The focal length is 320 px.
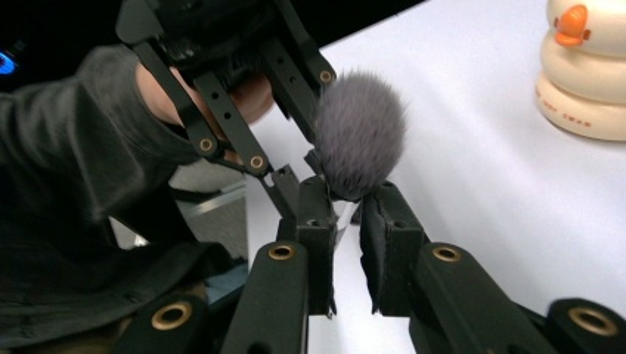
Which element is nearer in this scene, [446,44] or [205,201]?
[446,44]

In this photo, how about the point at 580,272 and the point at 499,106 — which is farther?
the point at 499,106

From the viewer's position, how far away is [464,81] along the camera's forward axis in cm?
31.8

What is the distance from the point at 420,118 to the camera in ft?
1.01

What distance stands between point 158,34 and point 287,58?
0.05 meters

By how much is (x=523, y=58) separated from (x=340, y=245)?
254 millimetres

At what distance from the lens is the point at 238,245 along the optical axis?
1081 millimetres

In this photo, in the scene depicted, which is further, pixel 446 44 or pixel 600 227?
pixel 446 44

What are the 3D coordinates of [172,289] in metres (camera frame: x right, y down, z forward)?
(-0.167, 0.134, 0.379)

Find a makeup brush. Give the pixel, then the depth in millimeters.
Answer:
(358,136), 83 millimeters

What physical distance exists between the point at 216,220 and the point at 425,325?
47.28 inches

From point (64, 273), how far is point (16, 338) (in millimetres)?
68

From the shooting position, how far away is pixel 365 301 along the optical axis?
219 mm

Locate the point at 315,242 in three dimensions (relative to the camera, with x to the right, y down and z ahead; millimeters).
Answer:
(1, 15, 74)

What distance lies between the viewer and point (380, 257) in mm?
77

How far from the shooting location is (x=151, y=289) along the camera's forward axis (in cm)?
36.7

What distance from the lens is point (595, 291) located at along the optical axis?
0.17 meters

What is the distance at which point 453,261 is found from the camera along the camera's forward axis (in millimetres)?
65
